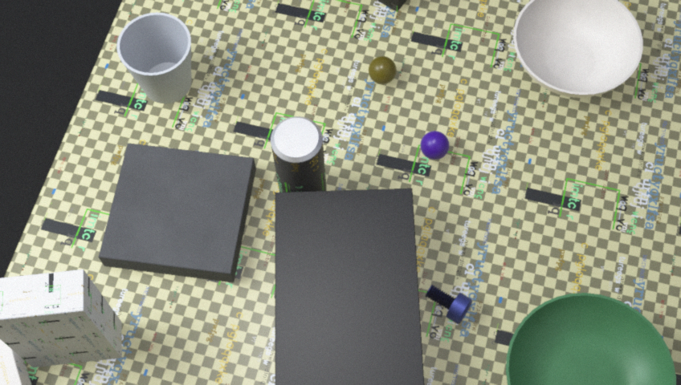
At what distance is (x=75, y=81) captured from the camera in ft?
6.278

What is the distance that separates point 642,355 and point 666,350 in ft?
0.096

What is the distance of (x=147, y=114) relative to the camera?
1187 mm

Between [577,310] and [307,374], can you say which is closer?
[307,374]

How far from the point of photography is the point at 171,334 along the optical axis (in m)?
1.075

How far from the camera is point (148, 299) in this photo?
1092mm

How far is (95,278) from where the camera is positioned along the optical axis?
1.103 m

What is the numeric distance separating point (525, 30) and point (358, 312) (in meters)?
0.412

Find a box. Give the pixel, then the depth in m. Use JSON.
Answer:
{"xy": [58, 319], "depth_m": 0.932}

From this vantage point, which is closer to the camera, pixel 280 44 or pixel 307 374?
pixel 307 374

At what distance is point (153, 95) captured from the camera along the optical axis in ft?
3.838

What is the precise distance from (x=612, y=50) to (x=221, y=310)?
552mm

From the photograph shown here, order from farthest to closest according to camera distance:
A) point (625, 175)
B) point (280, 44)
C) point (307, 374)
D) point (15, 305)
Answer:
point (280, 44) → point (625, 175) → point (307, 374) → point (15, 305)

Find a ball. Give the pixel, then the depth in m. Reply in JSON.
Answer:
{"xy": [382, 70], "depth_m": 1.170}

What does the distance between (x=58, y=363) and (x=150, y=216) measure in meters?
0.183

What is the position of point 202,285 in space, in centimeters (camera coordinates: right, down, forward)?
(-15.0, 10.1, 109.7)

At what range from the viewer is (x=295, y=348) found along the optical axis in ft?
3.291

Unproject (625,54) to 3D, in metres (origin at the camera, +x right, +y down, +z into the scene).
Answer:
(0.335, -0.162, 1.180)

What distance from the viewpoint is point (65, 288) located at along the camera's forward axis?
3.037 feet
